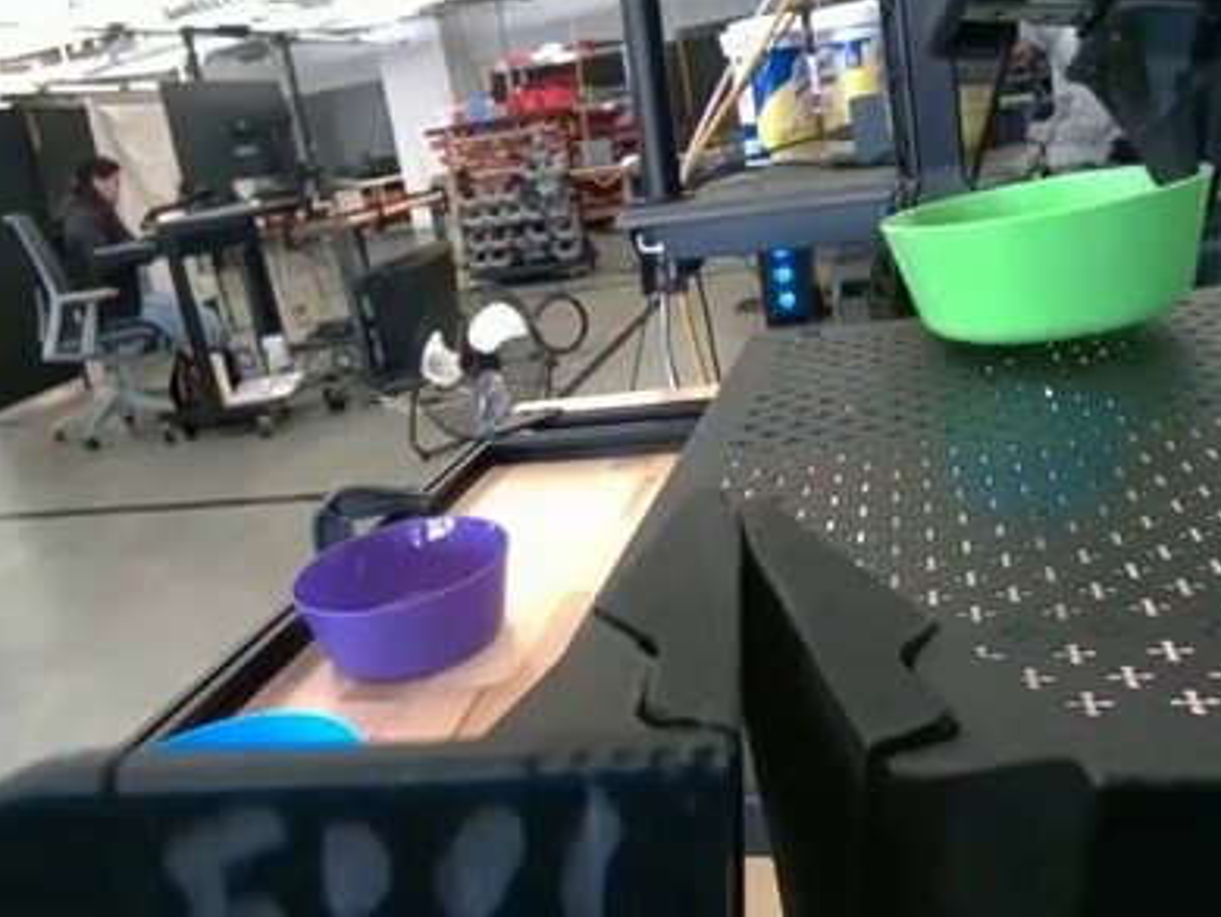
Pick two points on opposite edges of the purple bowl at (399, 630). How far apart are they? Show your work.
True size ≈ 9.3 cm
Opposite edges: (314, 631), (504, 567)
Size in pixels = √((504 - 314)² + (631 - 567)²) = 200 px
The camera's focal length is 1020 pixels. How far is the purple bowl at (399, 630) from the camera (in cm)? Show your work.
Depth = focal length × true size / size in pixels = 1020 × 9.3 / 200 = 47.4 cm
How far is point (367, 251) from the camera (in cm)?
408.7
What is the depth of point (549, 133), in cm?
443.6
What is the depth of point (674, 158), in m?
1.10
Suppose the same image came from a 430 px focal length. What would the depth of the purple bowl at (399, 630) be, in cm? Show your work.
Depth = focal length × true size / size in pixels = 430 × 9.3 / 200 = 20.0 cm
